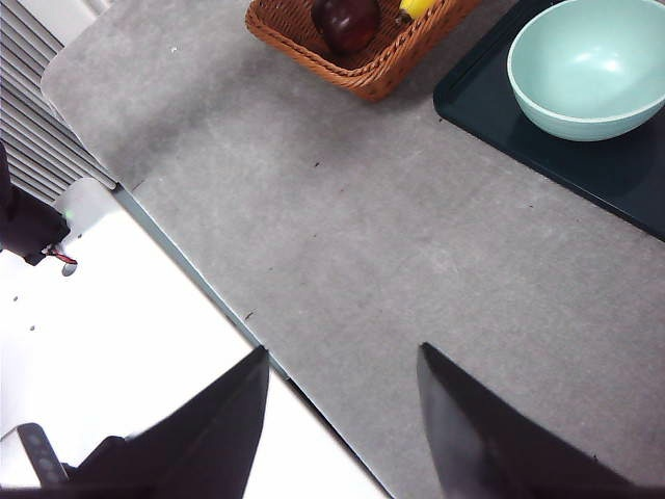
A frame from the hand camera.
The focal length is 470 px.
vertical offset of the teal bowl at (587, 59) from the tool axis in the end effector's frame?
up by 3.0 inches
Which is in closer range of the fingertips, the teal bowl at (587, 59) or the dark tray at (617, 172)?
the dark tray
